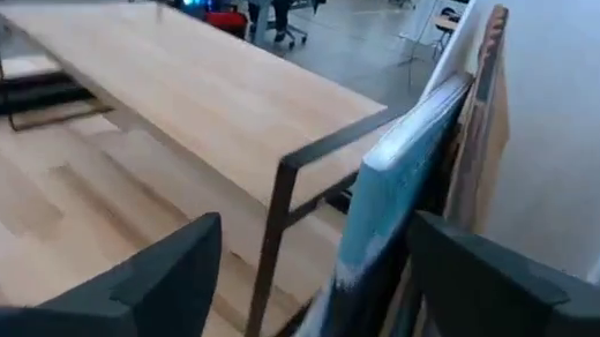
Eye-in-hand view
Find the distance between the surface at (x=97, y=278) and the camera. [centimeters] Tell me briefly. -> Close to 6.3 cm.
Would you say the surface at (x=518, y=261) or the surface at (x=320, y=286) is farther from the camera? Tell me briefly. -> Farther: the surface at (x=320, y=286)
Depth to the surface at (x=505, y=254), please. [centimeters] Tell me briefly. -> It's about 7.9 cm away.
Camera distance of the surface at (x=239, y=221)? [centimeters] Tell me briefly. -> It's roughly 39.5 cm from the lens.
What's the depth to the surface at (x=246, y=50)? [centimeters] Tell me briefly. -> It's roughly 40.5 cm from the lens.
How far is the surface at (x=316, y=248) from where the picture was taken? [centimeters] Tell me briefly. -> 38.4 cm from the camera.
